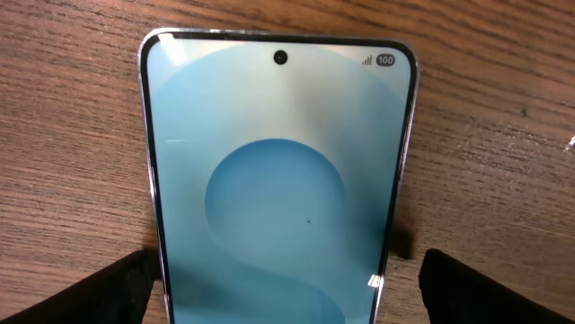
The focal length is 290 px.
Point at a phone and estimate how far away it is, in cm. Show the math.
Pixel: (278, 109)
Edges: (149, 176), (401, 176)
Span in the image = 401 - 149 = 252 px
Real span: about 7.8 cm
Depth = focal length * real span / span in the image = 290 * 7.8 / 252 = 9.0 cm
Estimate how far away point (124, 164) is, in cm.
8.8
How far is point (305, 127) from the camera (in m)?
0.084
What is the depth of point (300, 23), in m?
0.079
